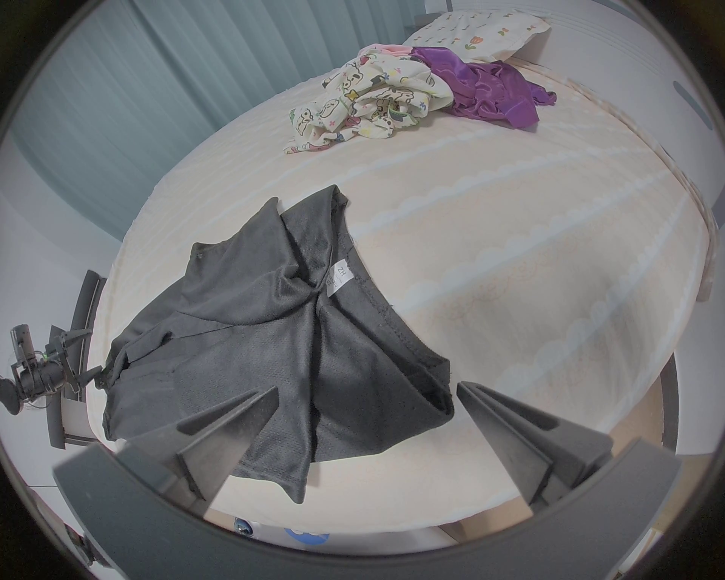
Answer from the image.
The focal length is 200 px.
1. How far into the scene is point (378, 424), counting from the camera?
Approx. 3.9 in
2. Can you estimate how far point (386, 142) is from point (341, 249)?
Approx. 6.6 in
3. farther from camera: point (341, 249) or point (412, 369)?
Point (341, 249)
